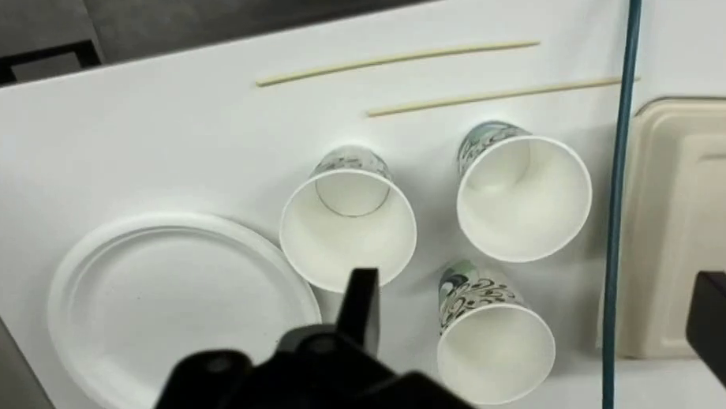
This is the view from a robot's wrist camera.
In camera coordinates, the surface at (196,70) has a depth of 0.45 m.
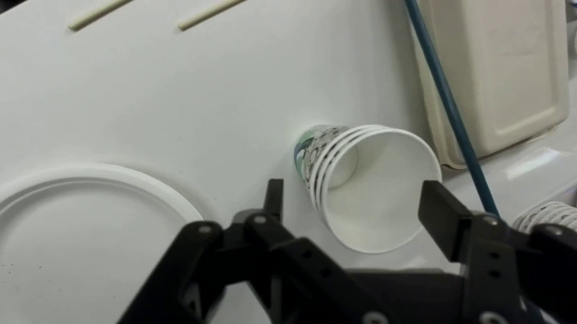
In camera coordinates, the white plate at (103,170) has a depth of 0.29 m.
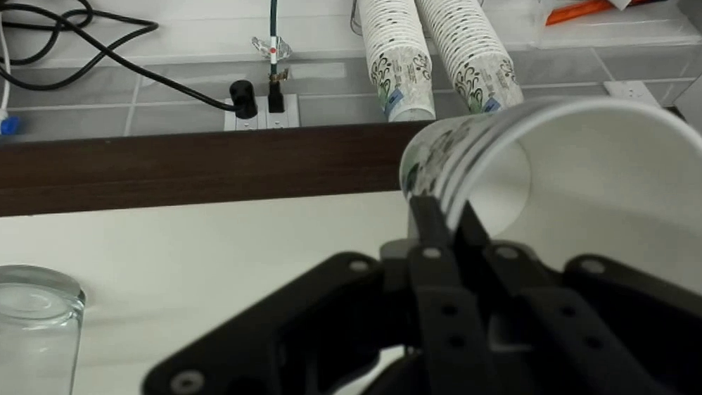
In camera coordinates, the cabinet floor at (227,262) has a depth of 0.35 m.
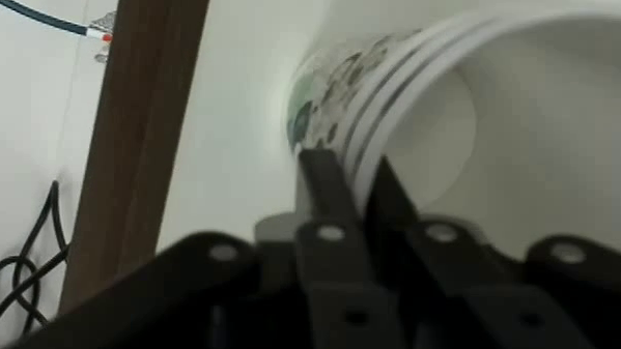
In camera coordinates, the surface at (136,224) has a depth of 0.27 m.
